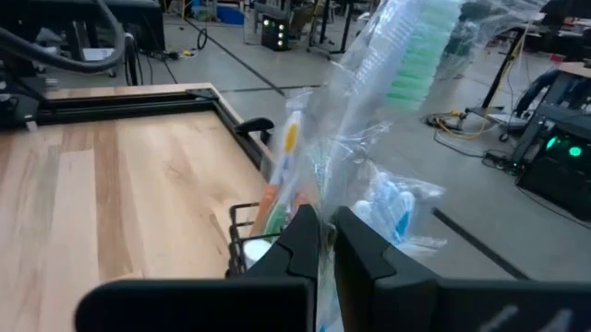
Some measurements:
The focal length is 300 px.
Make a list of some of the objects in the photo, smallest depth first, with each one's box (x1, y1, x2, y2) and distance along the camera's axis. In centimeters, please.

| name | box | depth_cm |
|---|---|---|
| white cylindrical container | [244, 239, 271, 269] | 22.2 |
| black computer tower | [517, 129, 591, 221] | 211.1 |
| black computer tower | [261, 15, 289, 52] | 467.9 |
| blue plastic bin | [217, 6, 245, 25] | 569.1 |

